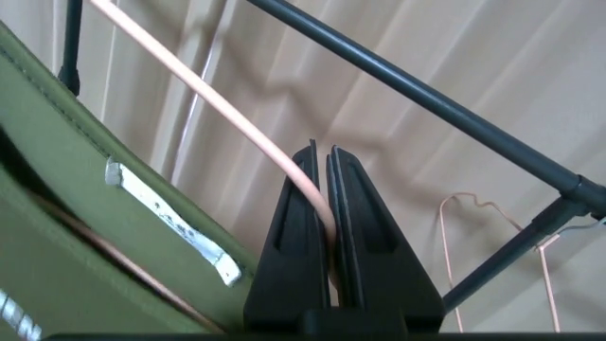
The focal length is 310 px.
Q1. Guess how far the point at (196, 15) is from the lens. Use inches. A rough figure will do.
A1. 22 in.

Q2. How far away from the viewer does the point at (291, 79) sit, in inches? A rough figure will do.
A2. 22 in.

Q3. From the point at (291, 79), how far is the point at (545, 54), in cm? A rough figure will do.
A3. 38 cm.

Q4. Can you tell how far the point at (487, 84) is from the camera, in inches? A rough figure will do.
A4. 18 in.

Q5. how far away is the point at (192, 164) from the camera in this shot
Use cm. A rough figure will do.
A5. 72 cm.

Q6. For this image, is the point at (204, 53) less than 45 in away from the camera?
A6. Yep.

